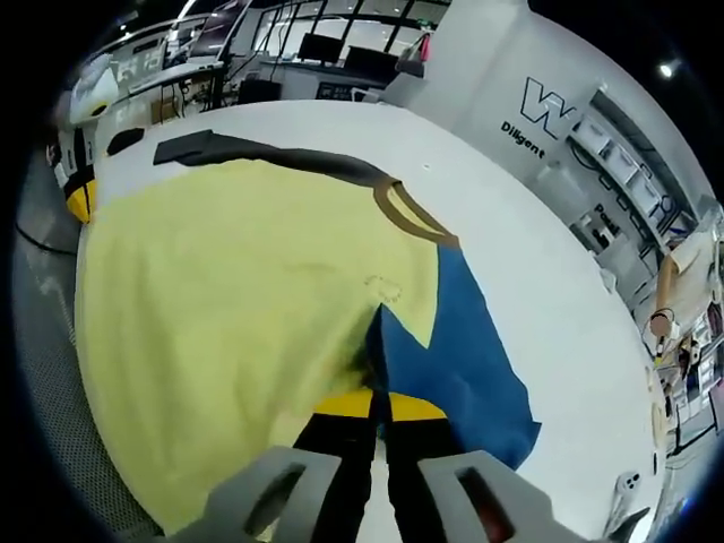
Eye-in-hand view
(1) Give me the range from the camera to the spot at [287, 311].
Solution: 16.3 cm.
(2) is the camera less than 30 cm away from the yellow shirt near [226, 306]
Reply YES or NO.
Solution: YES.
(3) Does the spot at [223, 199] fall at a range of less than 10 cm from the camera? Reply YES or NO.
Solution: NO.
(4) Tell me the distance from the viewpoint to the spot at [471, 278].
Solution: 26.0 cm.
